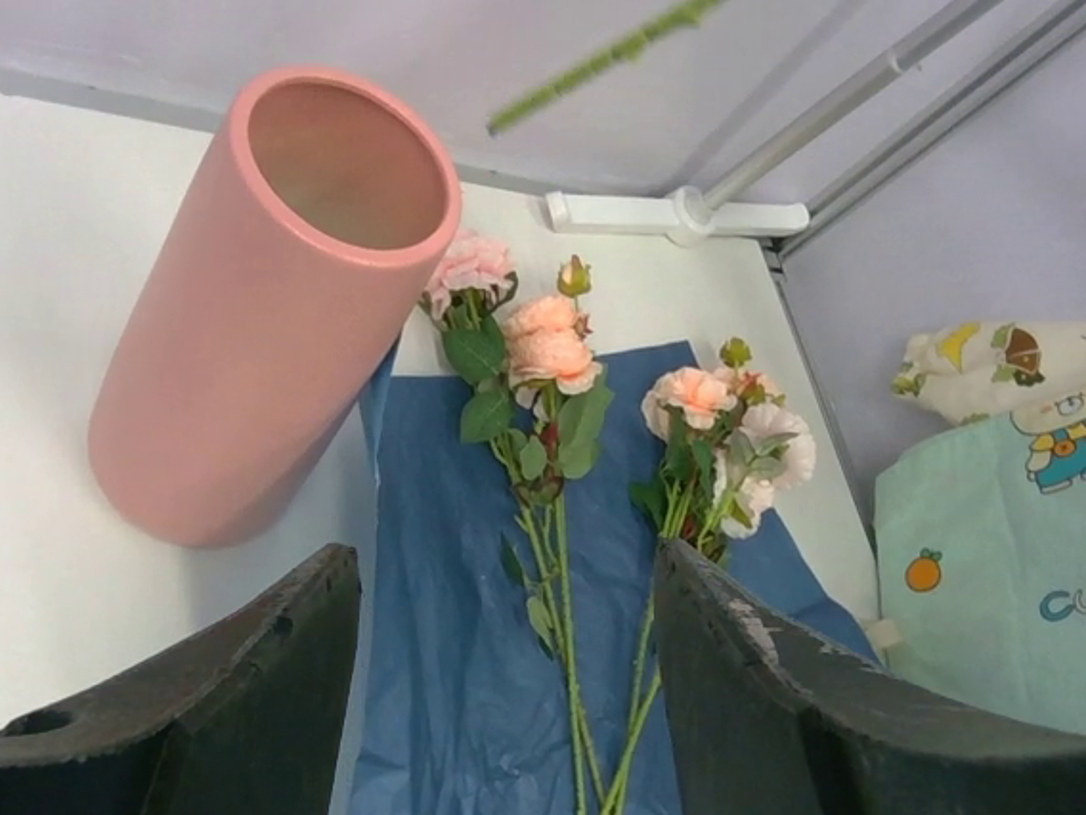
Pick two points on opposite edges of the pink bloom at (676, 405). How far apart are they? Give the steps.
Physical size ~ 7.5 cm
Opposite edges: (645, 418), (728, 385)
Apparent size = sqrt((728 - 645)**2 + (418 - 385)**2) = 89 px
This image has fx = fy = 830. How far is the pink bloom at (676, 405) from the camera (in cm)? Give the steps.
Depth = focal length * physical size / apparent size = 830 * 7.5 / 89 = 69.9 cm
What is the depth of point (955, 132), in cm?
82.2
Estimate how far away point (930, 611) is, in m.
0.729
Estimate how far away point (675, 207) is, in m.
0.826
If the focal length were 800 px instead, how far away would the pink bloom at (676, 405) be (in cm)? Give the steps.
Depth = focal length * physical size / apparent size = 800 * 7.5 / 89 = 67.4 cm
